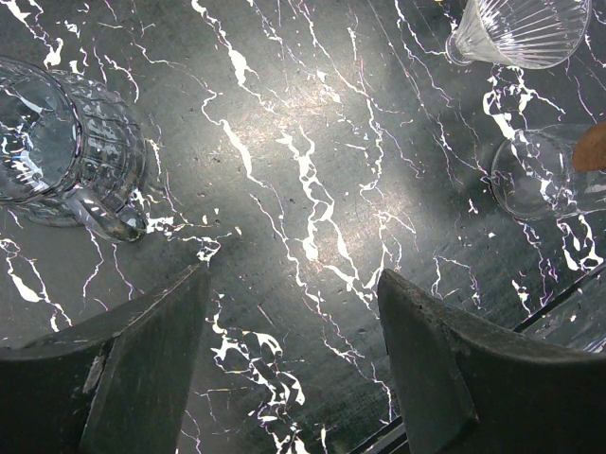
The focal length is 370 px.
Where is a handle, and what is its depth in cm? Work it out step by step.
Position in the image: (89, 210)
Opposite edges: (64, 196), (142, 235)
Size in pixels = sqrt((142 - 64)^2 + (235 - 196)^2) = 87 px
True size: about 5.4 cm
Depth = focal length * true size / size in pixels = 370 * 5.4 / 87 = 23.0 cm
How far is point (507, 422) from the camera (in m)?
0.059
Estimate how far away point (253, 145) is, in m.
0.306
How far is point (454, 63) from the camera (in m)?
0.334
